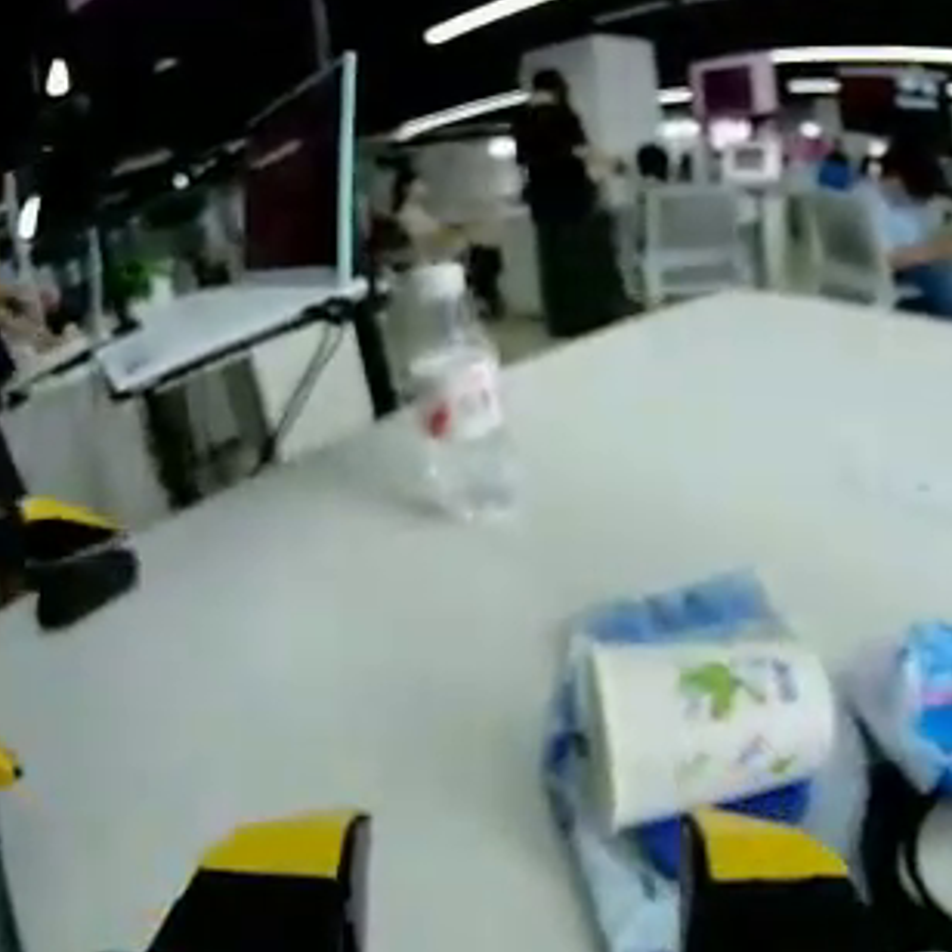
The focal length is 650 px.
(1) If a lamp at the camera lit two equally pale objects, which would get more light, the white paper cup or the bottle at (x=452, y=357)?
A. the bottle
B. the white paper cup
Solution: B. the white paper cup
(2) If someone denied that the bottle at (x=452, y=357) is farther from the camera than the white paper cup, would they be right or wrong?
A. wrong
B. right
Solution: A. wrong
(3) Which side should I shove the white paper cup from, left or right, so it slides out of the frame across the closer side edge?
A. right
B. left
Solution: B. left
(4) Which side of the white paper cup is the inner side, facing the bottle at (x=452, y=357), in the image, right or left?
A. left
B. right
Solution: A. left
